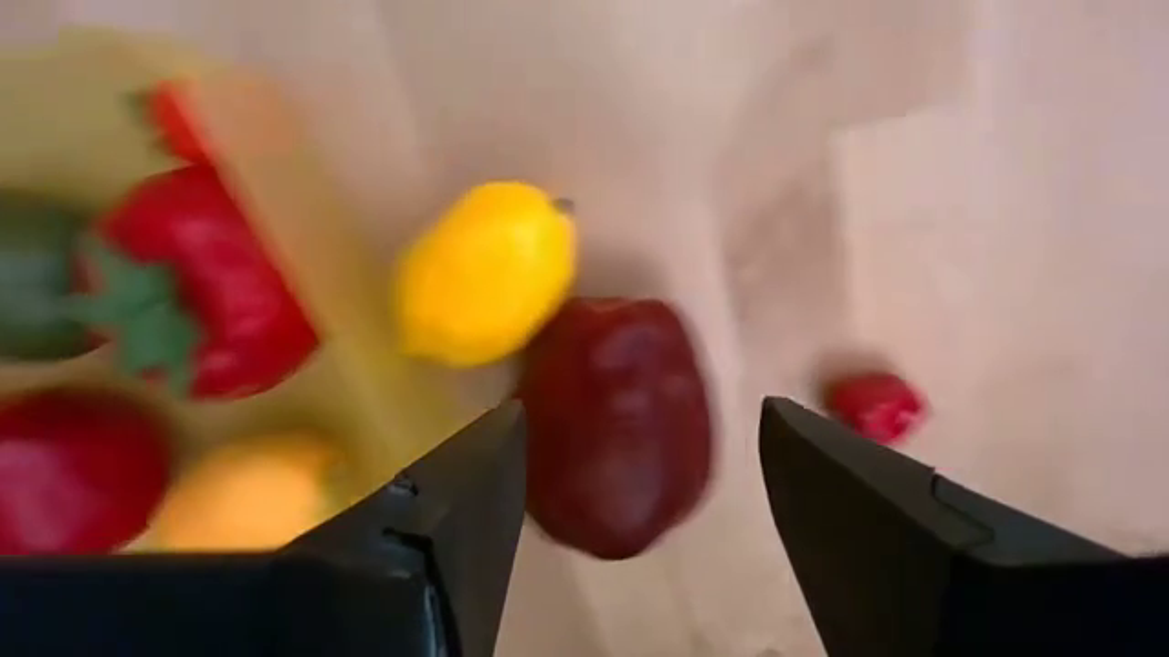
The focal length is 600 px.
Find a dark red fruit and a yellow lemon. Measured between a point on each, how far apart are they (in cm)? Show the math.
Dark red fruit: at (618, 429), depth: about 18.5 cm
Yellow lemon: at (479, 271), depth: about 18.3 cm
Gap across the image: about 6.5 cm
Depth gap = 18.5 - 18.3 = 0.2 cm
Total distance = sqrt(gap across the image^2 + depth gap^2) = sqrt(6.5^2 + 0.2^2) = 6.5 cm
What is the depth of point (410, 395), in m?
0.246
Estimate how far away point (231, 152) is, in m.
0.181
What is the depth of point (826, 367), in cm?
25.1
